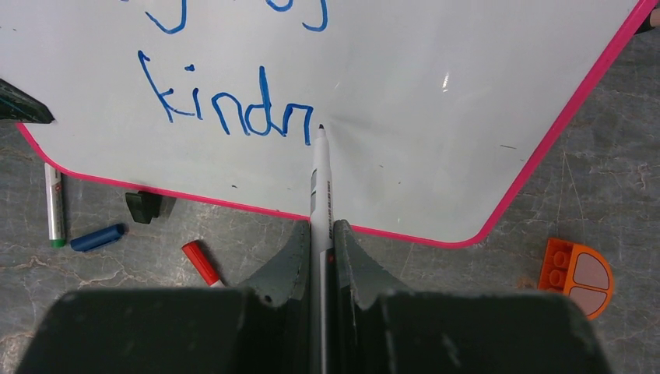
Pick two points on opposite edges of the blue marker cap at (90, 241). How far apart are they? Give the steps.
True size ≈ 4.4 cm
Edges: (72, 248), (123, 230)
Size in the image = √((123 − 72)² + (248 − 230)²) = 54 px
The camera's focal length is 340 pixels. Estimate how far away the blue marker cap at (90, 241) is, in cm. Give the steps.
Distance from the camera = focal length × true size ÷ size in the image = 340 × 4.4 ÷ 54 = 27.7 cm
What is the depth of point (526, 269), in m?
0.29
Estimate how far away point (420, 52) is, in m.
0.16
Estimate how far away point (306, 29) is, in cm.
16.1
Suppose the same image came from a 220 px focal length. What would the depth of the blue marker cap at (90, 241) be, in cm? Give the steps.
Distance from the camera = focal length × true size ÷ size in the image = 220 × 4.4 ÷ 54 = 17.9 cm
